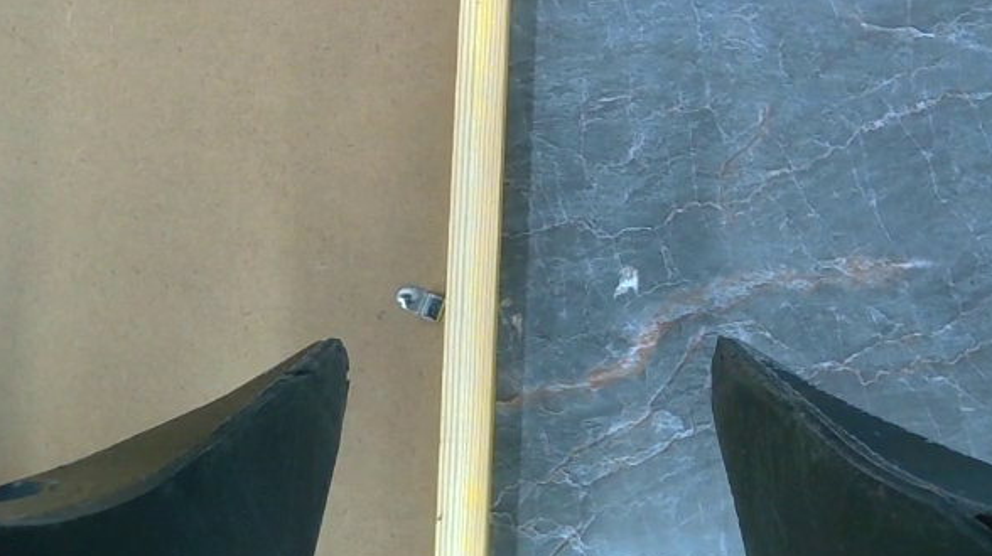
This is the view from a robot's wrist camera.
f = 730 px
Question: Compute the depth of the plain brown backing board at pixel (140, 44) in camera coordinates.
Answer: 24.4cm.

Question: Tell me which way, left or right, the TCP should go for the plain brown backing board.
Answer: Left.

Question: you're the gripper. is the small metal clip less than 20cm from your fingertips?
Answer: Yes.

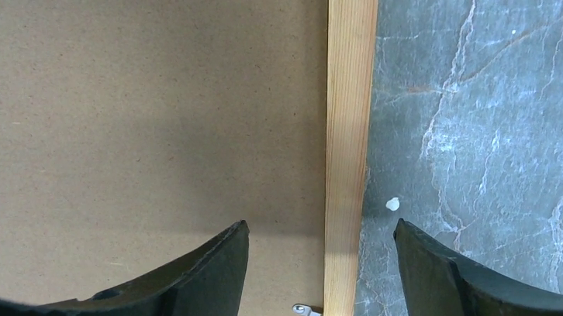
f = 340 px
Question: Compute the depth of the small metal clip in camera coordinates.
Answer: 19.4cm.

Question: Tell me which way, left or right, the TCP should go for the small metal clip.
Answer: Left.

